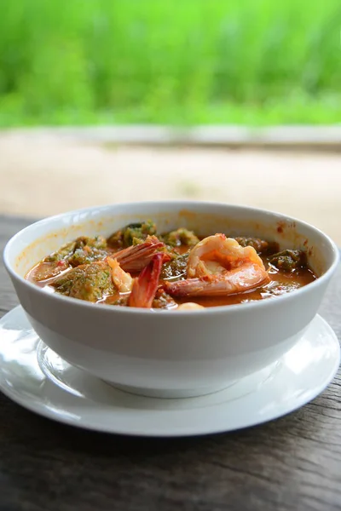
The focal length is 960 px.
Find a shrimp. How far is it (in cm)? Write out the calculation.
Location: (220, 269)
Edge pixels: (164, 283), (262, 261)
Span in pixels = √((262 − 164)² + (283 − 261)²) = 100 px
Actual span ≈ 4.8 cm
Distance from the camera = focal length × actual span / span in pixels = 960 × 4.8 / 100 = 46.1 cm
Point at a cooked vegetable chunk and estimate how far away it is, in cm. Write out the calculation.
Location: (86, 282)
Edge pixels: (53, 285), (111, 278)
Span in pixels = √((111 − 53)² + (285 − 278)²) = 58 px
Actual span ≈ 2.7 cm
Distance from the camera = focal length × actual span / span in pixels = 960 × 2.7 / 58 = 44.7 cm
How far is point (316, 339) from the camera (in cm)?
45.4
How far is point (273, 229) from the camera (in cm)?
50.1
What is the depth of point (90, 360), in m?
0.39
